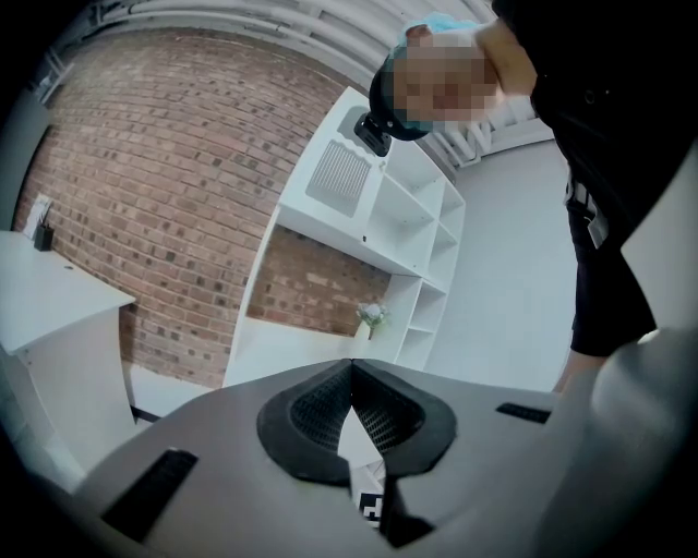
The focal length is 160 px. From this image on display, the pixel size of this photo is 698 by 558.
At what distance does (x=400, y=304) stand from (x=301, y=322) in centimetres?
52.5

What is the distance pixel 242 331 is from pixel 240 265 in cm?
29.2

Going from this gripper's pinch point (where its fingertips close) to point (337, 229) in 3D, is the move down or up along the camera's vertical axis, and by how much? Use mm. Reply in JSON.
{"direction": "up", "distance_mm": 209}

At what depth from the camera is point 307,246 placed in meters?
0.786

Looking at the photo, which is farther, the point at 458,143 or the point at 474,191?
the point at 474,191

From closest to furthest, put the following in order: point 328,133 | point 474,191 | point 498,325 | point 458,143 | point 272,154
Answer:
point 328,133 < point 272,154 < point 498,325 < point 458,143 < point 474,191

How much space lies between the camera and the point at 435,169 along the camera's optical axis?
78.8 cm

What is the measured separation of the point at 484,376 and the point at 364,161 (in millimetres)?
1416

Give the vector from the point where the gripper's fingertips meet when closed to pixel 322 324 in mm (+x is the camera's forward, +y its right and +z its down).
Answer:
(760, -157, 205)

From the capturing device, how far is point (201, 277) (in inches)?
22.76

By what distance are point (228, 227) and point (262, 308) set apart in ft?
1.327

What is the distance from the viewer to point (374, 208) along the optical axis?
870mm

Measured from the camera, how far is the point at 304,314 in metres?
0.818

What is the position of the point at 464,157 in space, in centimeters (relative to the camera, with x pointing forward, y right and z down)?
(112.1, 104.1, -109.1)

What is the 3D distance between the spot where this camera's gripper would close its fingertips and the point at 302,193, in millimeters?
482

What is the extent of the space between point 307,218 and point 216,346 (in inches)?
28.87

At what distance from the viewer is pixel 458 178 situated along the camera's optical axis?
1381mm

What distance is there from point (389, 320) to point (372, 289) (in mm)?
227

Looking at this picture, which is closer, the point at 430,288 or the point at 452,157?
the point at 430,288

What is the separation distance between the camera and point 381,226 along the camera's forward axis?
0.905 m

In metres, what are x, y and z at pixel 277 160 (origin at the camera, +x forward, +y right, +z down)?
(0.671, -0.354, -0.572)

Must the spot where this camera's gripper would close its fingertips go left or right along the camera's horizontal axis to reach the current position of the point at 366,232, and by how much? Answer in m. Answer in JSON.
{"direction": "right", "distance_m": 0.085}

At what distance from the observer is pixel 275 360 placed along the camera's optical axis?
0.546 metres

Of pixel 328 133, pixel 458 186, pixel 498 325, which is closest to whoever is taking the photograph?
pixel 328 133

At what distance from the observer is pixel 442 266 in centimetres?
97.3

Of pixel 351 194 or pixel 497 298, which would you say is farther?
pixel 497 298

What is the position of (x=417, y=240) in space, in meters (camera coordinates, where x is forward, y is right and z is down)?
(0.860, 0.372, -0.203)
